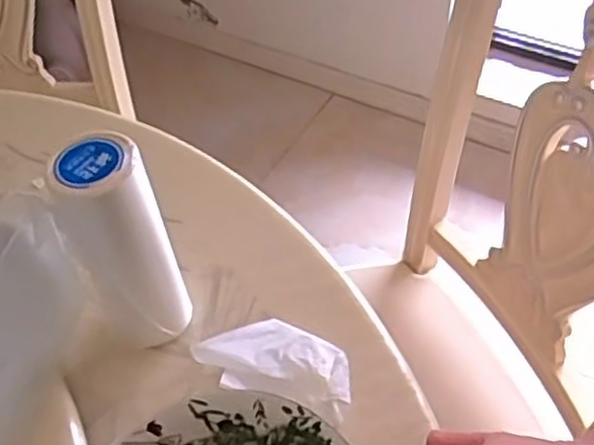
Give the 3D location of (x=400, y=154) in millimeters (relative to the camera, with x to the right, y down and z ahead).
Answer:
(236, -156, 1620)

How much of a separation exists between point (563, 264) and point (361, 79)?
1.003m

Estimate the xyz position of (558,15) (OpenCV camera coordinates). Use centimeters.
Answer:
(55.8, -44.3, 150.0)

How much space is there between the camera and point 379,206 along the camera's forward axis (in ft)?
5.165

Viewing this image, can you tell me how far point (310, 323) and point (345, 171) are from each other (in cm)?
102.2

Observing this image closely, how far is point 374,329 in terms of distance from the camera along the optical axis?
2.050 feet

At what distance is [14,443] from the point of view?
535mm

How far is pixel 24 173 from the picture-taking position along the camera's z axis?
778 millimetres

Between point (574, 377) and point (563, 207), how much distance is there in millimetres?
641

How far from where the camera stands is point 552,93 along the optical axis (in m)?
0.737

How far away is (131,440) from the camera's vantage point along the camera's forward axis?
522 millimetres

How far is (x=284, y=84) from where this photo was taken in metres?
1.806

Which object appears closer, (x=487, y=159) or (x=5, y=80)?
(x=5, y=80)

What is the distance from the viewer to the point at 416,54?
1.594 metres

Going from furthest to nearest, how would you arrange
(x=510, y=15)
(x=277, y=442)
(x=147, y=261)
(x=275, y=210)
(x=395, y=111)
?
(x=395, y=111)
(x=510, y=15)
(x=275, y=210)
(x=147, y=261)
(x=277, y=442)

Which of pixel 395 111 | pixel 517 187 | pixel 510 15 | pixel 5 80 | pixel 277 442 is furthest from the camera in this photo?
pixel 395 111

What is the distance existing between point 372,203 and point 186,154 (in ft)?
2.826

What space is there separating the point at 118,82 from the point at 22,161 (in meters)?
0.400

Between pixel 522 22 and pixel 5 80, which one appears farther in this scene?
pixel 522 22

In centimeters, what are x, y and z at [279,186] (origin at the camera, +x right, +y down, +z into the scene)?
(-3.8, -8.1, 160.4)

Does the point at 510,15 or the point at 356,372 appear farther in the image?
the point at 510,15

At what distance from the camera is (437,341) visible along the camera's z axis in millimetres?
959

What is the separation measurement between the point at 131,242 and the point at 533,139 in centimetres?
46.2
